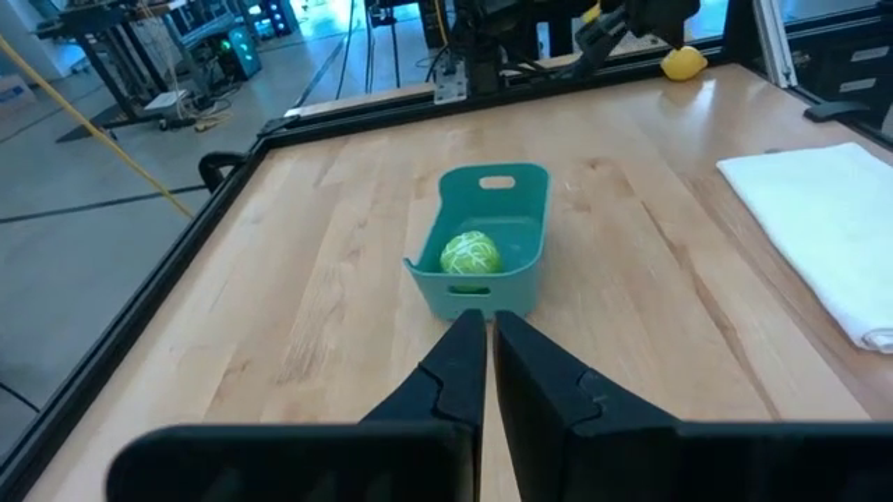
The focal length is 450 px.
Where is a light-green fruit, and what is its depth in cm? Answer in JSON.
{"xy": [469, 254], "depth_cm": 35.7}
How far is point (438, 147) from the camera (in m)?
0.61
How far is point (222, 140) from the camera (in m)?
3.25
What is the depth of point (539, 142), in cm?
56.7
